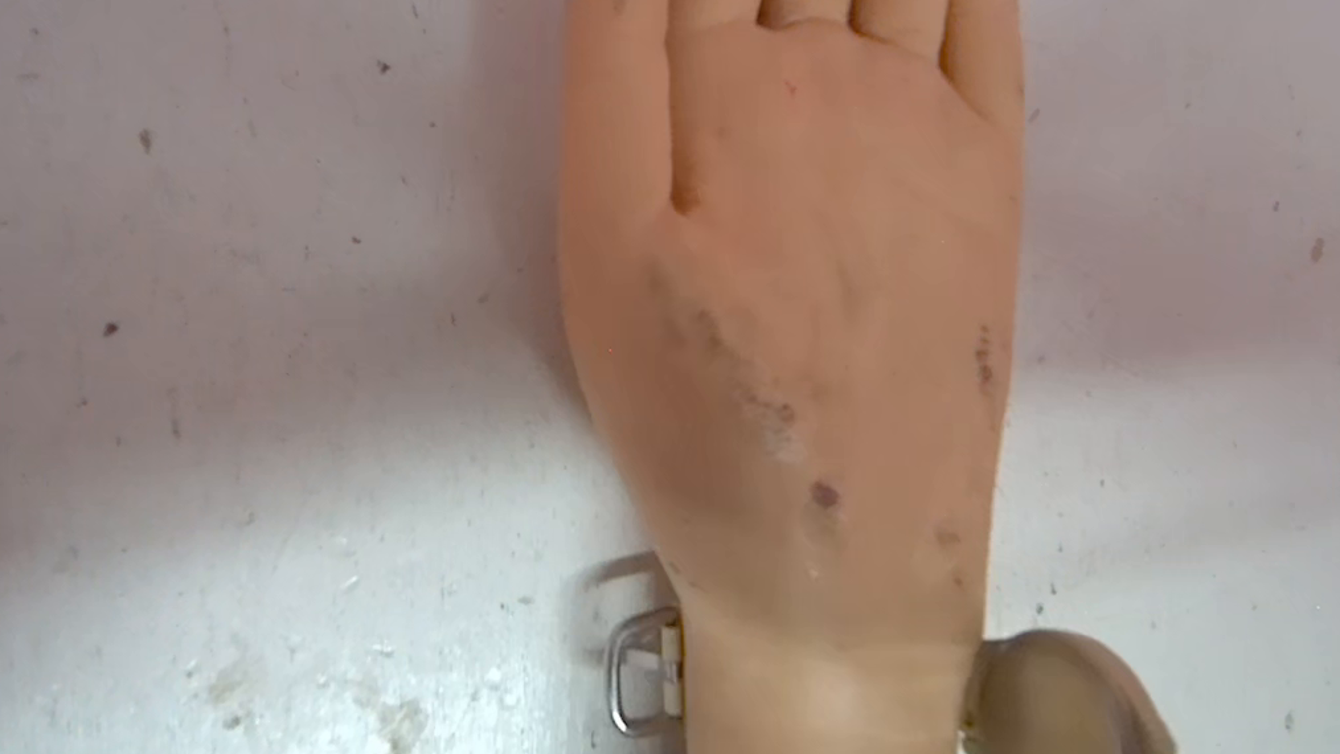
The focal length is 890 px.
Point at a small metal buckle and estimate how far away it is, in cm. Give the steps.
Location: (644, 634)
Opposite edges: (643, 611), (643, 736)
Span in pixels = 736 - 611 = 125 px
Actual span ~ 2.2 cm
Depth = focal length * actual span / span in pixels = 890 * 2.2 / 125 = 15.7 cm
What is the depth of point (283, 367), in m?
0.133
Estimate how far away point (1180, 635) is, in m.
0.241
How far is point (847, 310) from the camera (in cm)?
14.1
